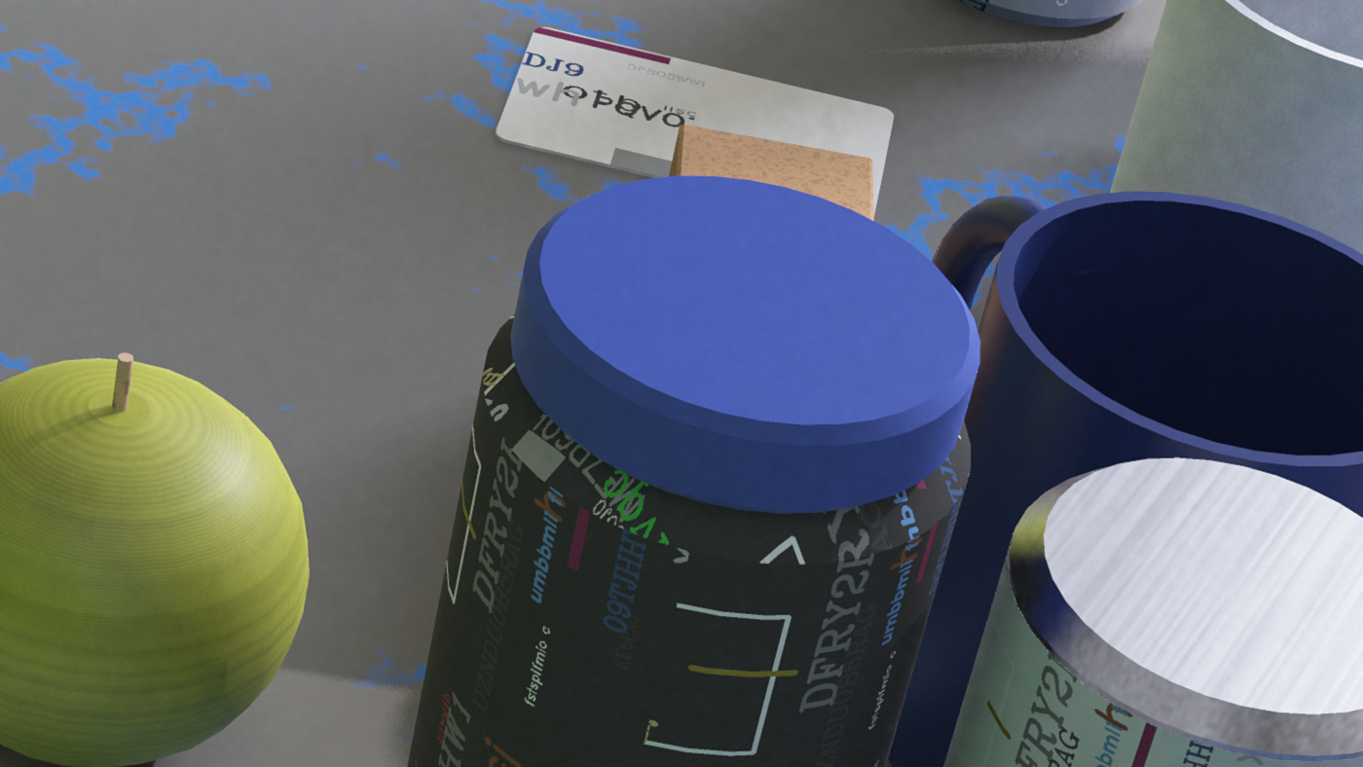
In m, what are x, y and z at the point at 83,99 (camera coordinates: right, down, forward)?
(-0.129, -0.061, 0.815)

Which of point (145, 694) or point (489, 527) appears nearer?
point (489, 527)

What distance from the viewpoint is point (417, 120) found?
834 millimetres

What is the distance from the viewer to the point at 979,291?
2.688 feet

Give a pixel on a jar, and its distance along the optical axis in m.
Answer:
[702,490], 0.507 m

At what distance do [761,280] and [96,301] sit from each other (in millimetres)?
257

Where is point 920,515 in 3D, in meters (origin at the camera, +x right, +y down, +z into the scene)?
(0.033, 0.018, 0.523)

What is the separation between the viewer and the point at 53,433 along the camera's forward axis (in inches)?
23.99

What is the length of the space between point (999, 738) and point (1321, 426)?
0.560 ft

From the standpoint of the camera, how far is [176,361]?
2.433 ft

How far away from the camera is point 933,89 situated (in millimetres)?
890

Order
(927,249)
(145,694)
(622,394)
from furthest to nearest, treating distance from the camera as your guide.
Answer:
(927,249) → (145,694) → (622,394)

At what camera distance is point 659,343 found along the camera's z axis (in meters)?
0.513

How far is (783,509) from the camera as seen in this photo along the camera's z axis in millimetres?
509

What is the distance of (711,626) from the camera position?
51.6 centimetres

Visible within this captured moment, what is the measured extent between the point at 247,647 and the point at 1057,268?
0.161 meters

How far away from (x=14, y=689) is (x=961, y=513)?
164mm

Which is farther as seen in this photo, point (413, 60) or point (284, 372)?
point (413, 60)
